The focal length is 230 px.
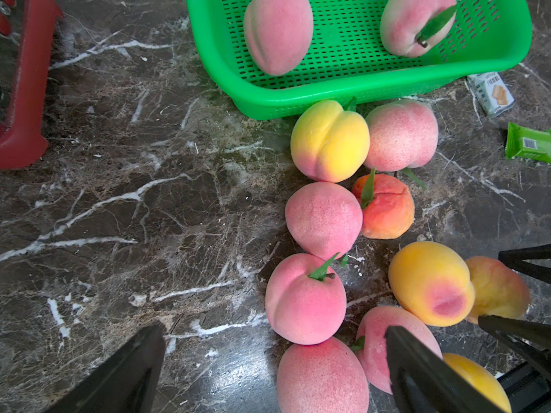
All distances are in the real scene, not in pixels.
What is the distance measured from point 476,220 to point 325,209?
0.877 feet

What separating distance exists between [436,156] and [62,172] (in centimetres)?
46.7

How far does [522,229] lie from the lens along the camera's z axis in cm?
34.8

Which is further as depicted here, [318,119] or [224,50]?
[224,50]

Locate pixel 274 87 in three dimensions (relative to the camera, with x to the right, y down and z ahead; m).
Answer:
(-0.001, -0.142, 0.294)

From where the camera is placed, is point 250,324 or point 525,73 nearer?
point 250,324

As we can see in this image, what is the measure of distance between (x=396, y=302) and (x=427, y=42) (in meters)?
0.315

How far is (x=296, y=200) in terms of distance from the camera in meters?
0.238

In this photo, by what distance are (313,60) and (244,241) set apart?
0.241 meters

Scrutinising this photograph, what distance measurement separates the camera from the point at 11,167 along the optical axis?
217mm

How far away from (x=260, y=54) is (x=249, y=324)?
275mm

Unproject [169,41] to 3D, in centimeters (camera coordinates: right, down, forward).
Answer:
(-13.1, -19.0, 28.3)

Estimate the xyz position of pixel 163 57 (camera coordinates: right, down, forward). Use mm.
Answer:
(-136, -169, 278)

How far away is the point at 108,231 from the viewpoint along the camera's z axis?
0.791ft

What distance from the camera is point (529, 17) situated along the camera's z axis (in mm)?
266

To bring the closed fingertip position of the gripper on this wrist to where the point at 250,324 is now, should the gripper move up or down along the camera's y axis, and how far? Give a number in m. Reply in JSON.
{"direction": "down", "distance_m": 0.072}

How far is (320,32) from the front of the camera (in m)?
0.320

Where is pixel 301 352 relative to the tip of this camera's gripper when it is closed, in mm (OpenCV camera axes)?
(25, 77, 120)

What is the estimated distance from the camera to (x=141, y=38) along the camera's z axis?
0.277m

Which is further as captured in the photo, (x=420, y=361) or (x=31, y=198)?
(x=31, y=198)

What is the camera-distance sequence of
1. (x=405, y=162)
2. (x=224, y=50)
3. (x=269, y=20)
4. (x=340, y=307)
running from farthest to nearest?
1. (x=224, y=50)
2. (x=405, y=162)
3. (x=269, y=20)
4. (x=340, y=307)

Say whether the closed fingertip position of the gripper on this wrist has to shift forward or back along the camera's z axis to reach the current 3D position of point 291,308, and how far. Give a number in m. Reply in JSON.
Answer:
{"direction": "forward", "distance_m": 0.107}

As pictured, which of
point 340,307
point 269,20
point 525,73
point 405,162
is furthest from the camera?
point 525,73

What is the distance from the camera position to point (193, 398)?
23.5 centimetres

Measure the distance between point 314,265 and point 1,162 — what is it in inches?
11.94

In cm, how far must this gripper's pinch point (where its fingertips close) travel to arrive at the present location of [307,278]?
11.9

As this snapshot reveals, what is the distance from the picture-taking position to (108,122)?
256mm
